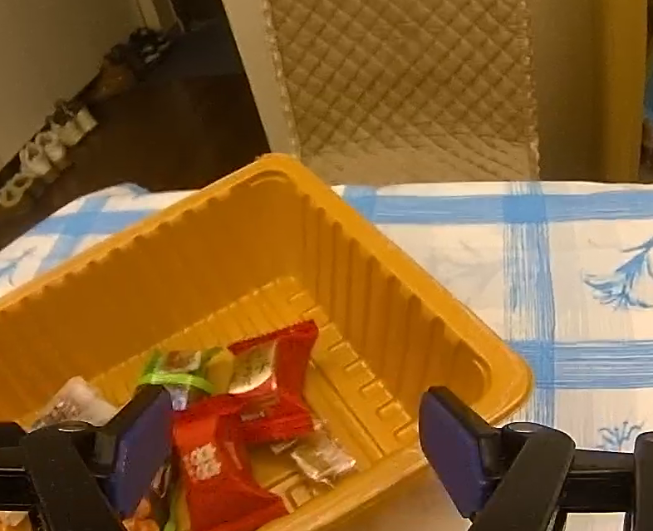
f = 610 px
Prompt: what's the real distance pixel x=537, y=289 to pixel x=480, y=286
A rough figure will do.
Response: Looks like 3 centimeters.

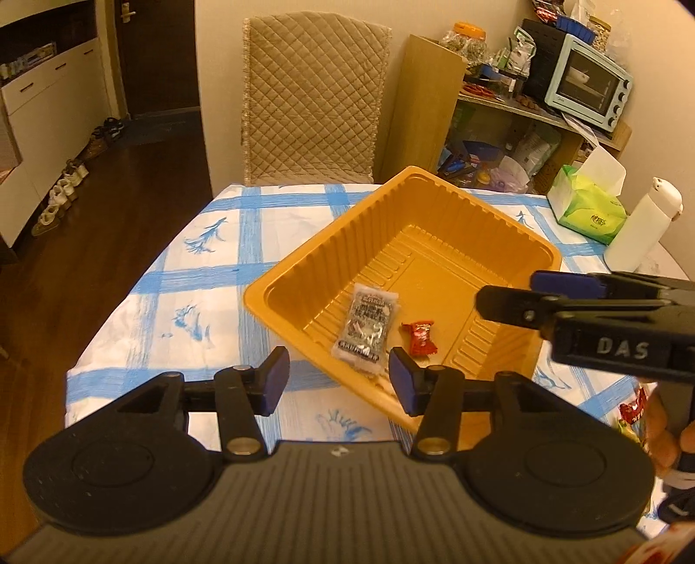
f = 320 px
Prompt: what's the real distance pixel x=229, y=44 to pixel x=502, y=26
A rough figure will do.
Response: Looks like 101 centimeters.

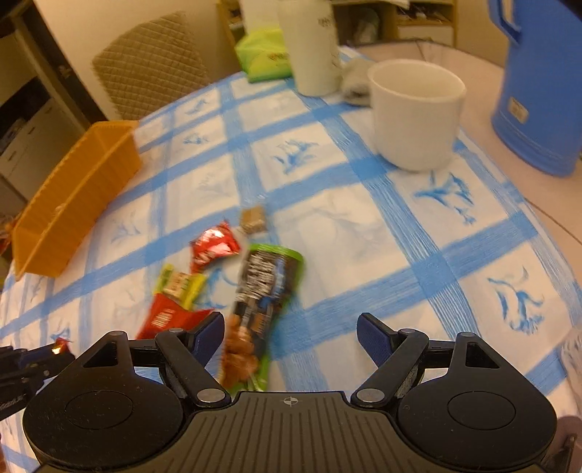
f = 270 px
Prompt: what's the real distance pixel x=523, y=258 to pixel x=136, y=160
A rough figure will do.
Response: Looks like 47 centimeters.

